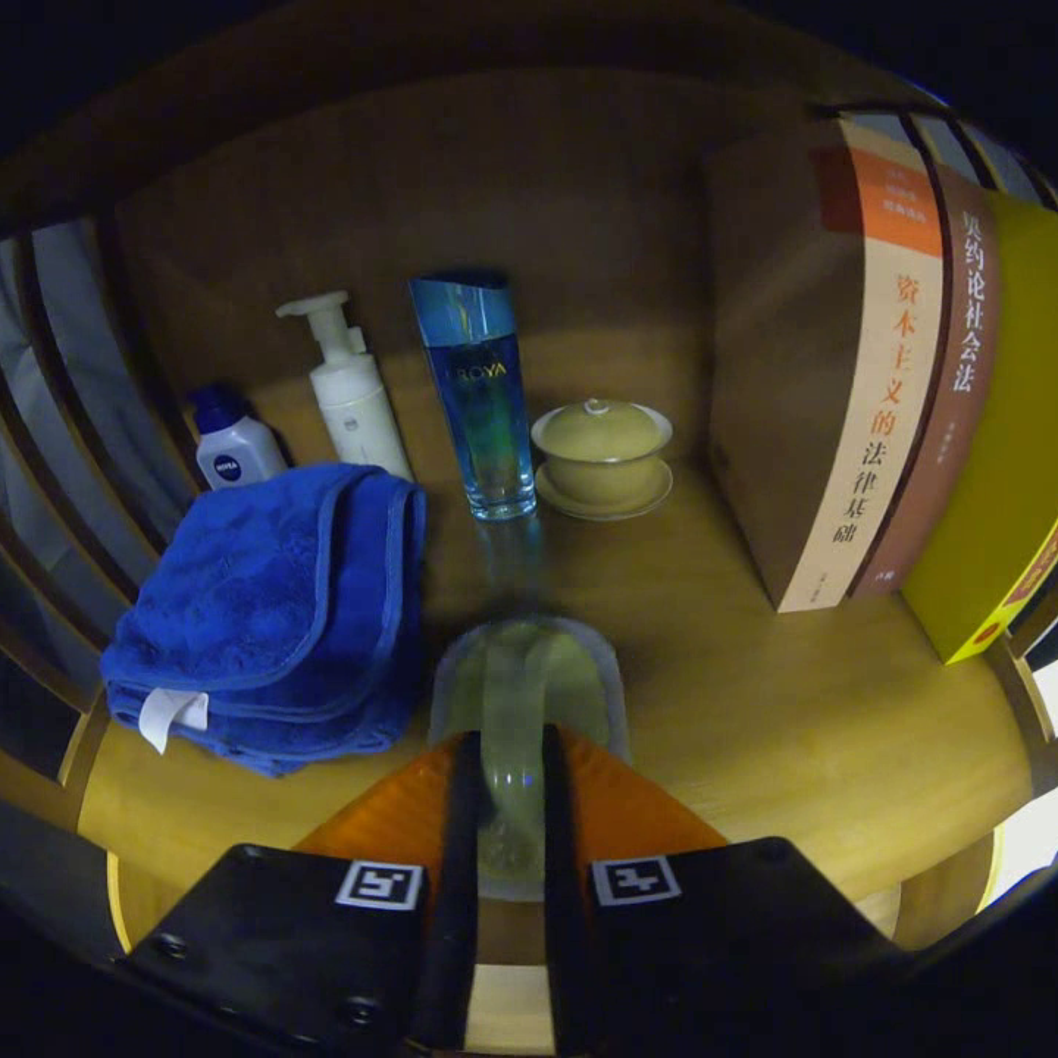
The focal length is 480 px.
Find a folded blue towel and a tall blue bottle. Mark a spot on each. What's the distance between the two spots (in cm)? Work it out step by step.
Folded blue towel: at (271, 612), depth: about 18.8 cm
Tall blue bottle: at (476, 394), depth: about 25.2 cm
Difference across the image: about 15.4 cm
Depth difference = 25.2 - 18.8 = 6.4 cm
Total distance = sqrt(difference across the image^2 + depth difference^2) = sqrt(15.4^2 + 6.4^2) = 16.7 cm
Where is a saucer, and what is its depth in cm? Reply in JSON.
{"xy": [606, 512], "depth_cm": 28.6}
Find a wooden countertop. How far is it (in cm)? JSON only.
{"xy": [800, 706], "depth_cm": 18.5}
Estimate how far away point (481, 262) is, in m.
0.247
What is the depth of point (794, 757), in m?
0.167
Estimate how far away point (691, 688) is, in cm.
20.6
